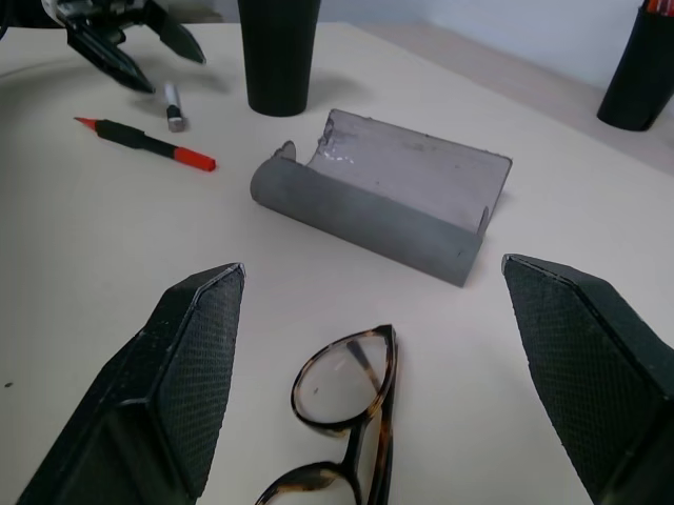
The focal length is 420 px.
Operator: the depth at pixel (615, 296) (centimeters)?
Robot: 7.1
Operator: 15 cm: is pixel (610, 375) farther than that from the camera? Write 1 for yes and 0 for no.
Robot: 0
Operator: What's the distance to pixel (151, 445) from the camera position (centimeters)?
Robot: 5.9
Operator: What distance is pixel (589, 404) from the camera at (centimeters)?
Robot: 6.8
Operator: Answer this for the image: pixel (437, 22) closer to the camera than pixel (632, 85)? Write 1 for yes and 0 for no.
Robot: 0
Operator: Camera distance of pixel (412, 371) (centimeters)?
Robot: 19.6
